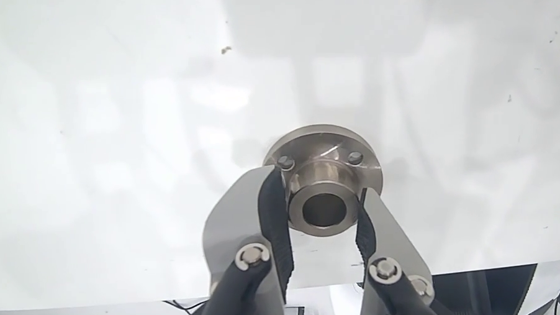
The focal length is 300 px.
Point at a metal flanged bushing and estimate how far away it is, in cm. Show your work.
Location: (327, 165)
Edge pixels: (306, 127), (348, 227)
Span in pixels = sqrt((348 - 306)^2 + (227 - 127)^2) = 108 px
Real span ≈ 4.5 cm
Distance from the camera = focal length * real span / span in pixels = 300 * 4.5 / 108 = 12.5 cm
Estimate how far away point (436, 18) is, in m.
0.106
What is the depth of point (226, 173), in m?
0.135
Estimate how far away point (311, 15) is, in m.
0.101
